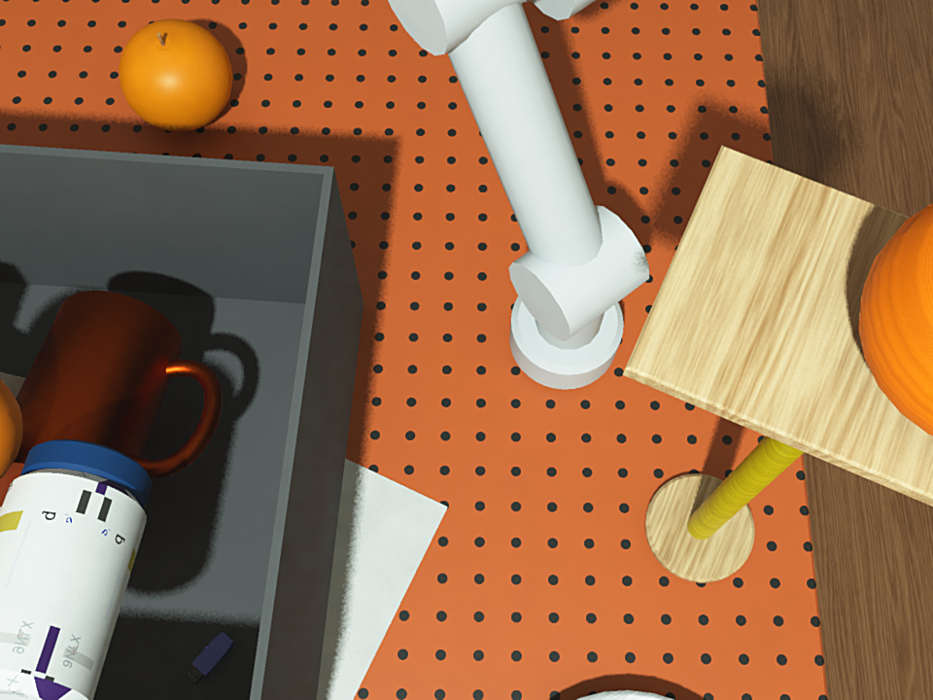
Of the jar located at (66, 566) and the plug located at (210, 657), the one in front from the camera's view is the jar.
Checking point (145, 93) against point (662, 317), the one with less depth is point (662, 317).
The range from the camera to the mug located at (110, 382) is 559 mm.
